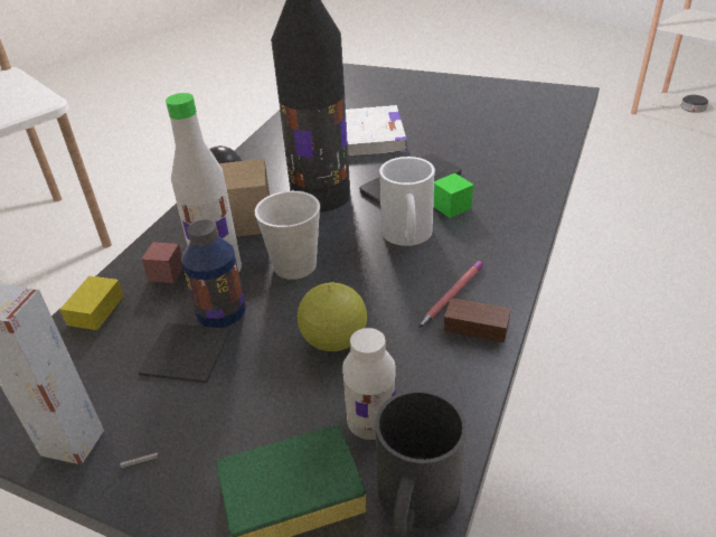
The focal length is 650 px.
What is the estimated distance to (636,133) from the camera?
231.8cm

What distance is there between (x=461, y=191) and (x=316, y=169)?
7.76 inches

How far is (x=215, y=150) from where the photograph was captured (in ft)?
3.056

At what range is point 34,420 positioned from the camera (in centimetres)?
56.3

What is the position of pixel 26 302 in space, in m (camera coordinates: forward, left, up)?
(0.497, 0.262, -0.027)

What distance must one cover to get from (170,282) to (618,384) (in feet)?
3.442

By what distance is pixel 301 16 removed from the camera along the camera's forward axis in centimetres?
76.0

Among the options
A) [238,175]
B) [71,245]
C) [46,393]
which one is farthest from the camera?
[71,245]

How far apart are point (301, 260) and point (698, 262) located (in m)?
1.371

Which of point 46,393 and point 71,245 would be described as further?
point 71,245

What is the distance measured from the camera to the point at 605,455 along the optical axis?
1297 millimetres

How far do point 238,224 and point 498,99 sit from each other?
57.1 cm

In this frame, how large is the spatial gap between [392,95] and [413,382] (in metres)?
0.701

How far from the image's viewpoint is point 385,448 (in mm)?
491

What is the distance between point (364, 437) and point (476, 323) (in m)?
0.179

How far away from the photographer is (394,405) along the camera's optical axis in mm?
532

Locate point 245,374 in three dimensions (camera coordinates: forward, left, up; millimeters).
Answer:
(676, 119, -112)

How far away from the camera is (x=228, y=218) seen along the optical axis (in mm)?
763

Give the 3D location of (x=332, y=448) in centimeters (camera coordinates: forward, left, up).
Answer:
(56.3, 2.2, -15.7)

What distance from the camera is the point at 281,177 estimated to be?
0.993 meters

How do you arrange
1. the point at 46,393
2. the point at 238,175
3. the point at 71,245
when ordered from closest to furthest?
the point at 46,393 < the point at 238,175 < the point at 71,245

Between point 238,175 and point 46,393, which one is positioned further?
point 238,175

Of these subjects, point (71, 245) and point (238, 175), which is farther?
point (71, 245)
